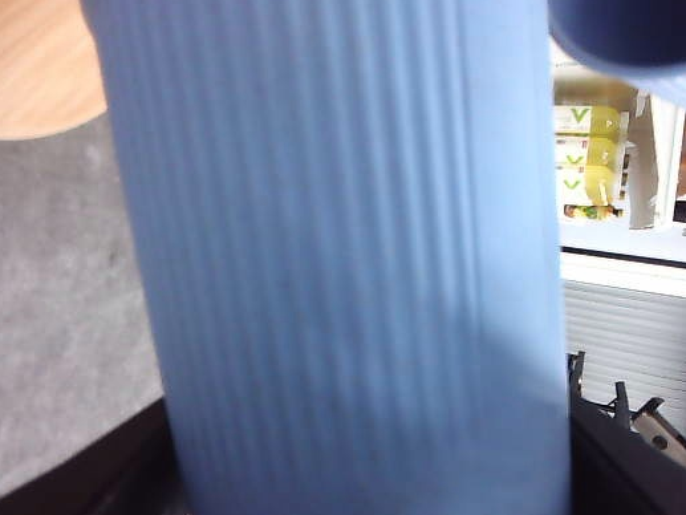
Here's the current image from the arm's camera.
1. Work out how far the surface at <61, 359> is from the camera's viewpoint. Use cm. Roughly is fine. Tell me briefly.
24 cm, roughly.
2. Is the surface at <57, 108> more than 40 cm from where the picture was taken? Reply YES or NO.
NO
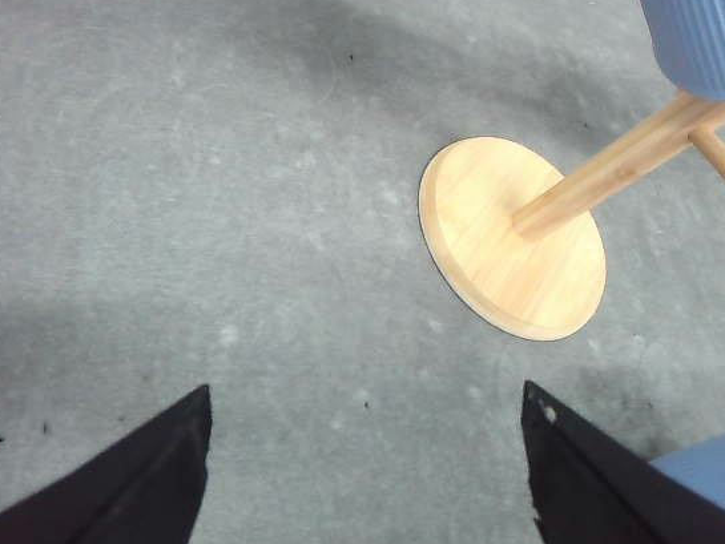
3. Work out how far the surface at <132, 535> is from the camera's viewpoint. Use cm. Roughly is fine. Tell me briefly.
9 cm, roughly.
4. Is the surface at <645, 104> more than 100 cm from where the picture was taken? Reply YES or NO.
NO
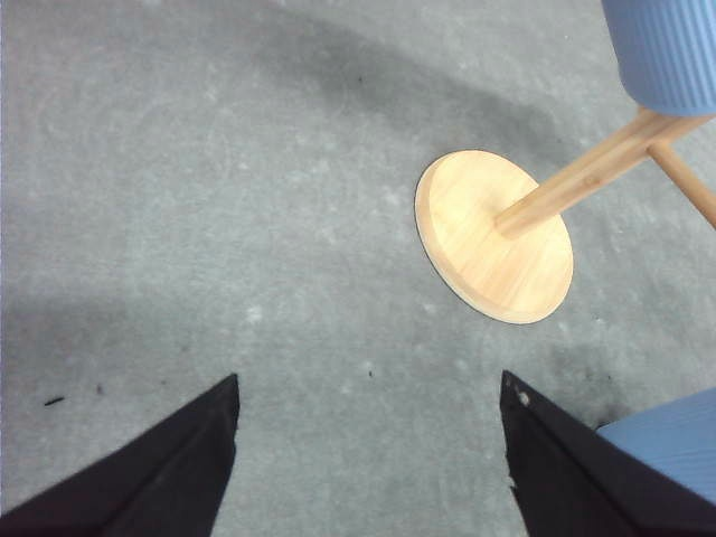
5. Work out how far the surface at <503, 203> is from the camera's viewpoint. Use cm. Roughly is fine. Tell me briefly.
42 cm, roughly.
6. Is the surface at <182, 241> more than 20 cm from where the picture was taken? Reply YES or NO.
YES
